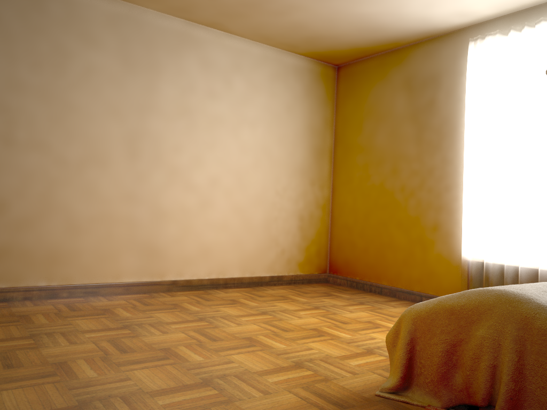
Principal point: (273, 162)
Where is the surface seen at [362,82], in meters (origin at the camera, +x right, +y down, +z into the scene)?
(0.97, -0.87, 5.15)

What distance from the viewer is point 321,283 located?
5.16m

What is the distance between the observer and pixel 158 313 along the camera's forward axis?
10.8ft

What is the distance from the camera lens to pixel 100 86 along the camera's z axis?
12.8ft

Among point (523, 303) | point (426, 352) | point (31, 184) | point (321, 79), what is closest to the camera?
point (523, 303)

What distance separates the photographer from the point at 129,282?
3949 mm

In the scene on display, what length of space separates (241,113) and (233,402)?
126 inches

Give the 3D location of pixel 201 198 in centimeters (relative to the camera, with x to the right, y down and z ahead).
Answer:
(-67, 34, 438)

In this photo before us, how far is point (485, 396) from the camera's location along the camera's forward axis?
1707mm

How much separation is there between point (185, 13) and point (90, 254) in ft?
7.30

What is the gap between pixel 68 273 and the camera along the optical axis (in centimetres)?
368

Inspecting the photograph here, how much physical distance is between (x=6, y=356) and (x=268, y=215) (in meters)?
2.88

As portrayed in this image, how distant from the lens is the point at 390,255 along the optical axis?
459 cm

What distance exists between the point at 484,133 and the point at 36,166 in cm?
355

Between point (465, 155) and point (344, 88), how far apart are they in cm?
179

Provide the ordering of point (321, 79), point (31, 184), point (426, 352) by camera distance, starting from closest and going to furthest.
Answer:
point (426, 352) < point (31, 184) < point (321, 79)

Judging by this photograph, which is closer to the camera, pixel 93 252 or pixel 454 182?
pixel 93 252

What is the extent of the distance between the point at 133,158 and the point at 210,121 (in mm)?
825

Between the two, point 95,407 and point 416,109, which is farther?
point 416,109

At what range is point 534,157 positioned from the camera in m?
3.52

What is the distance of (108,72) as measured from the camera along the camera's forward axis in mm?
3938

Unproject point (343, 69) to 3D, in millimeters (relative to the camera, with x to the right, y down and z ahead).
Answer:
(800, -1073, 5415)

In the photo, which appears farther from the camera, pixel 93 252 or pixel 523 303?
pixel 93 252
